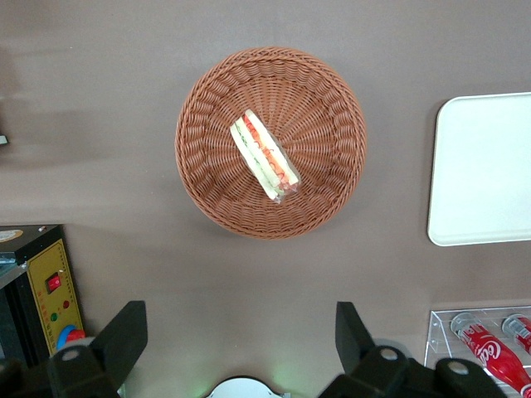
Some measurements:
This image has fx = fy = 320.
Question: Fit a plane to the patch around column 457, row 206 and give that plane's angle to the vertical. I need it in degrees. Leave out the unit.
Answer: 90

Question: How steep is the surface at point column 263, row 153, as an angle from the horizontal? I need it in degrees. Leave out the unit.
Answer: 39

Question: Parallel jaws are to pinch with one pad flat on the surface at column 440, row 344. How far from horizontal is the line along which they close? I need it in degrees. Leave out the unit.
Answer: 87

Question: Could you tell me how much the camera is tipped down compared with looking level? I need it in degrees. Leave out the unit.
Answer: 74

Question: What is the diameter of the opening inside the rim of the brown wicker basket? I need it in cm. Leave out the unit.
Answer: 27.3

